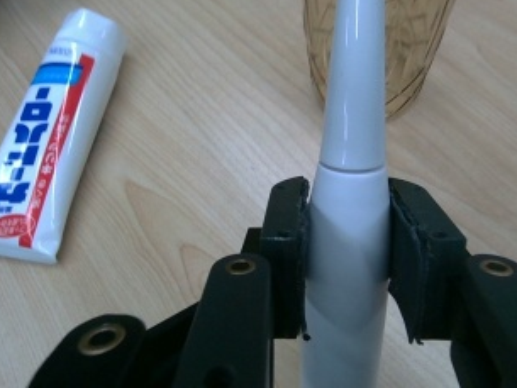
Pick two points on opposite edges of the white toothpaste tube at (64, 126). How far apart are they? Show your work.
True size: about 15.3 cm
Endpoints: (1, 254), (116, 22)
Size in the image = sqrt((116 - 1)^2 + (254 - 22)^2) = 259 px
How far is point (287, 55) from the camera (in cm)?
25.5
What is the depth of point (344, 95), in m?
0.083
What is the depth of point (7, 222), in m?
0.195
